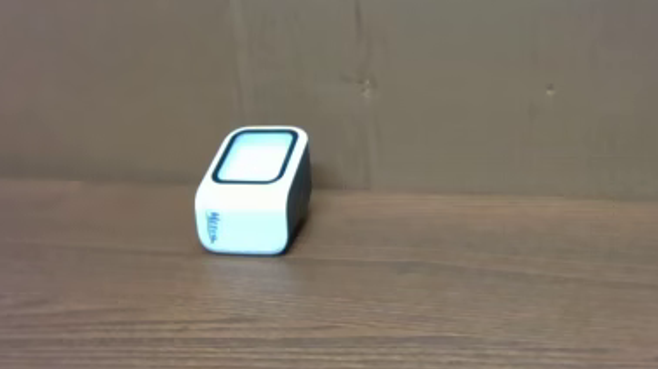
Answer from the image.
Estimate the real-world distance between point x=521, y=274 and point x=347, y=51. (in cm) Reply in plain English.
About 30.2 cm apart.

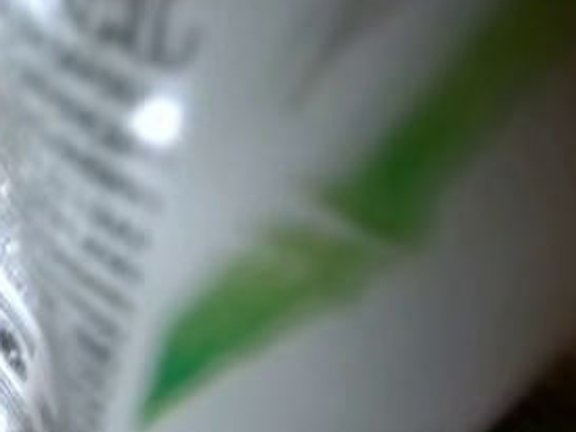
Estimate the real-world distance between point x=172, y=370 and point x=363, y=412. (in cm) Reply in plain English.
About 1.8 cm apart.

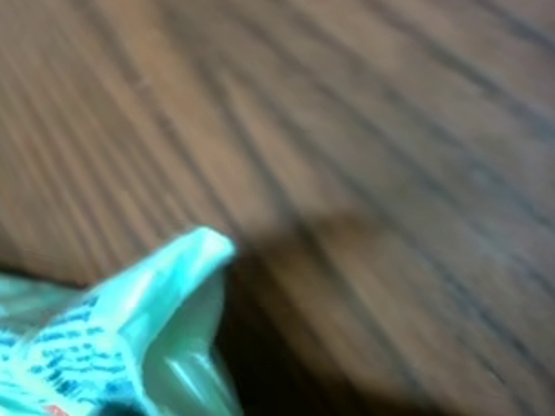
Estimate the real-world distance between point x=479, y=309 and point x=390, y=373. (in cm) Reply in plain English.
About 1.7 cm apart.

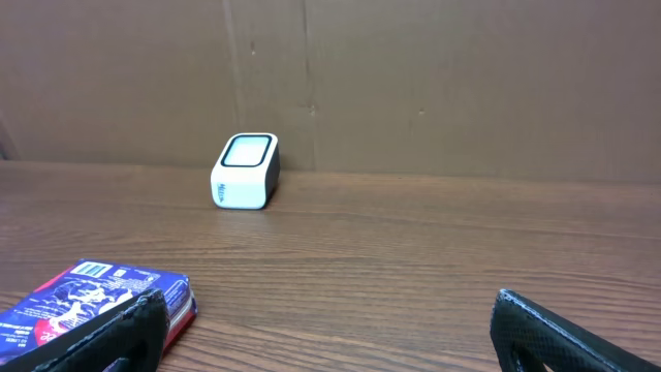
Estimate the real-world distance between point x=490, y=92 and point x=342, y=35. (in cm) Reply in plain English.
About 25.9 cm apart.

